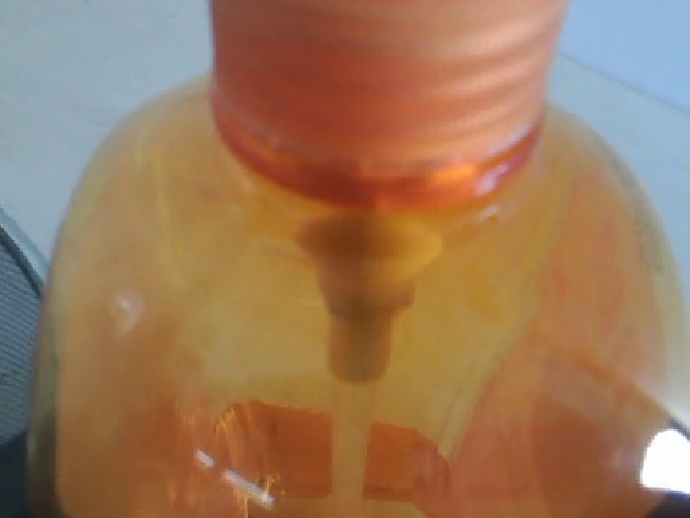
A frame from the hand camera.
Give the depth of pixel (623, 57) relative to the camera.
49.4 centimeters
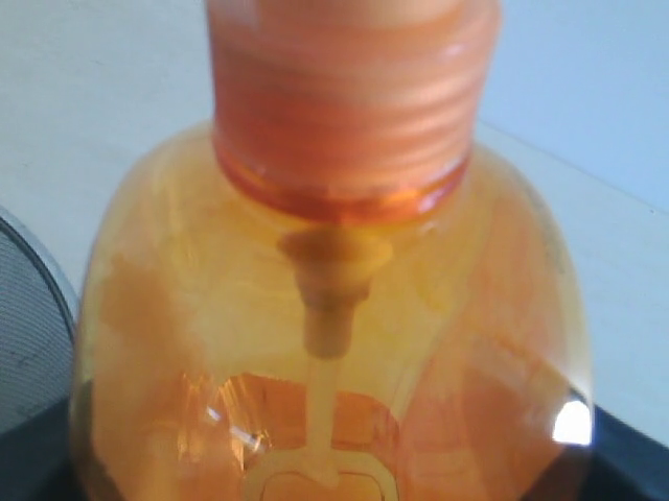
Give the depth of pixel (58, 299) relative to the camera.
19.6 centimeters
